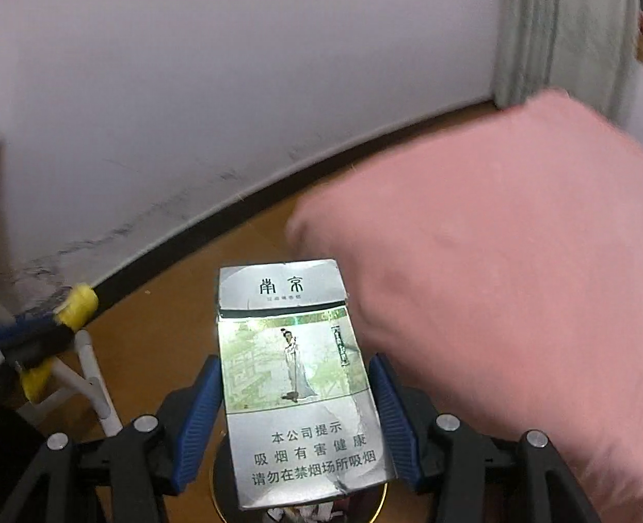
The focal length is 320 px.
Is point (370, 235) farther from the camera than the yellow case located at (79, 304), or is it the other way around?
1. point (370, 235)
2. the yellow case located at (79, 304)
1.
I want the one farther from the camera, point (374, 399) or point (72, 230).
1. point (72, 230)
2. point (374, 399)
1.
From this vantage point, how far off is point (351, 446)?
1. 24.7 cm
2. 9.1 cm
3. 40.8 cm
4. 15.0 cm
2.
What's the distance between point (374, 399) and the yellow case located at (79, 304)?
1. 80.7 cm
2. 14.9 cm
3. 46.0 cm
4. 26.2 cm
2.
Range to point (277, 54)?
1. 80.5 cm
2. 132.6 cm
1.
How far does point (494, 81) sit from point (79, 312)?
1. 432.0 cm
2. 267.7 cm
2.
